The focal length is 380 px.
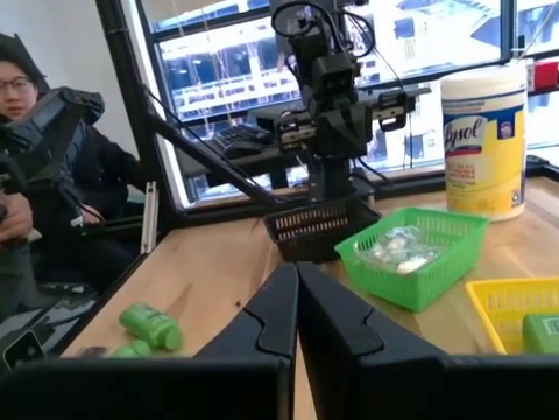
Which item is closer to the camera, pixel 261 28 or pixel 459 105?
pixel 459 105

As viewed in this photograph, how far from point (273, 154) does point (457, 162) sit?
62.4 cm

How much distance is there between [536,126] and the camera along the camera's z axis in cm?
336.8

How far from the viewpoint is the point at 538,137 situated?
3.390 meters

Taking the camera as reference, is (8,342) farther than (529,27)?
No

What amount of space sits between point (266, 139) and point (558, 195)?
76.6 cm

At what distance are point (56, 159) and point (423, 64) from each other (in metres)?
3.401

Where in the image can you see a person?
(7, 98)

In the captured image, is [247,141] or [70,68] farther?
[70,68]

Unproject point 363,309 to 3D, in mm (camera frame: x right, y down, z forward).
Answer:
(16, 20, 75)

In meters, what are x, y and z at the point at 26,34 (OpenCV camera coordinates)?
(-2.054, -1.420, 2.961)

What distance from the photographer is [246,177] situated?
0.808 metres

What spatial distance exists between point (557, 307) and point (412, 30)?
3.616 metres

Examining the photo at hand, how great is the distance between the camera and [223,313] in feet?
1.543

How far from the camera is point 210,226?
0.794 m

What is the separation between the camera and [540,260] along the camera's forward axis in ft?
1.515

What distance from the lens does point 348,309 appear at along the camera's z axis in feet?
0.245

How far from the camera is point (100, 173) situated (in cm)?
92.4
